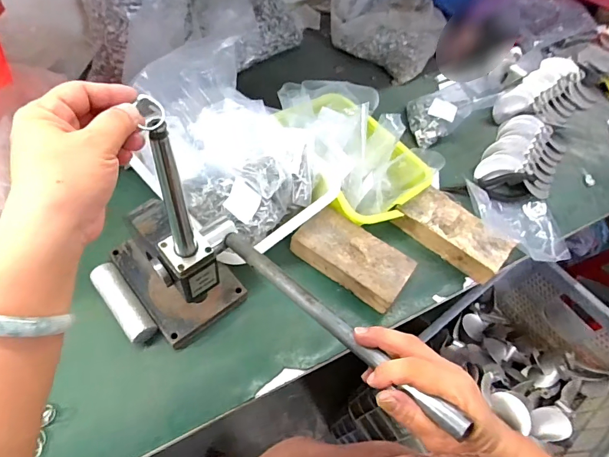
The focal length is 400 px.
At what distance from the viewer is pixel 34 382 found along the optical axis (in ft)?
0.712

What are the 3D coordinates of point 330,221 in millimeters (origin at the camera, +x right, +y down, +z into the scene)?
(39, -11, 657)

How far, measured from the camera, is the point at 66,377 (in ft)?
1.666

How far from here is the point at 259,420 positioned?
121.0cm

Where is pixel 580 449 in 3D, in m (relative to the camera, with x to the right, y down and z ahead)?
(0.547, 0.442, 0.845)

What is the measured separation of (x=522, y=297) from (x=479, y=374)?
0.898 feet

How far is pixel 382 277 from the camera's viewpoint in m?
0.616

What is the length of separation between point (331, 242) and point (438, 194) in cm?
22.0

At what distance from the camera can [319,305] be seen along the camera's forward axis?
0.395 metres

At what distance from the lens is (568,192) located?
0.805 m

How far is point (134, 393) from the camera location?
0.518 meters

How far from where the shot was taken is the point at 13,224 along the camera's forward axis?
20.3cm

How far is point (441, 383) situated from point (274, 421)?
1033 mm

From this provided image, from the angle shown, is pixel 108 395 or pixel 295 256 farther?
pixel 295 256

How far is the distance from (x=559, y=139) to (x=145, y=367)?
0.887 metres

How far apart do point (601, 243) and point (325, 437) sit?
129.9 centimetres

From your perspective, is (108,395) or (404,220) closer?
(108,395)

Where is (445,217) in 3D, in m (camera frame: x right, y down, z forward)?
(0.236, -0.019, 0.700)

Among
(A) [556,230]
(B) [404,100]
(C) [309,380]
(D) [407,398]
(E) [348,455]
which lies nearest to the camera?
(D) [407,398]

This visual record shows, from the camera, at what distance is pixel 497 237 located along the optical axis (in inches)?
26.82

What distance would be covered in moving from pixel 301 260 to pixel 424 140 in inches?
14.70

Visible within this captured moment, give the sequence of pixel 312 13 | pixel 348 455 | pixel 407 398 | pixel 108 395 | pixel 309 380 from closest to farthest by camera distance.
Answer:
pixel 407 398
pixel 348 455
pixel 108 395
pixel 312 13
pixel 309 380

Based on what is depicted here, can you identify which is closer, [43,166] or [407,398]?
[43,166]
